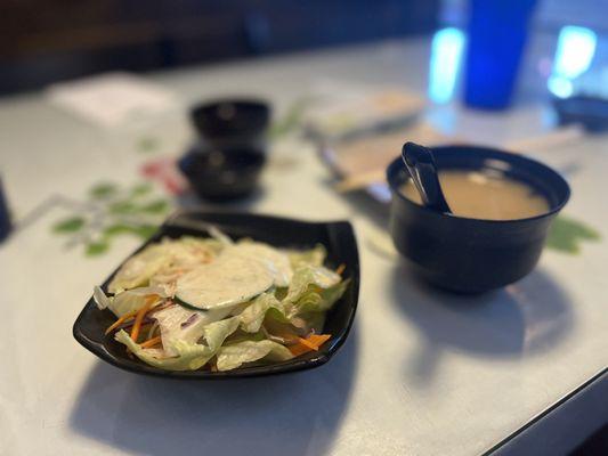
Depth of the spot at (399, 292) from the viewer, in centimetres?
The depth is 46.9 cm.
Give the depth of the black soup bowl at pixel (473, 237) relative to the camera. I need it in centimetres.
41.3 cm or so.
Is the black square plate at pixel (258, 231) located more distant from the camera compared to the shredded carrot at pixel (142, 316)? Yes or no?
yes
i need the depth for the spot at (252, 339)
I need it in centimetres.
Its depth is about 38.8 cm.
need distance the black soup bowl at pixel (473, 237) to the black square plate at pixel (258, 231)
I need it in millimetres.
roughly 142 mm
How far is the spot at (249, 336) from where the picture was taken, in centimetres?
The camera is 39.0 cm from the spot at (249, 336).
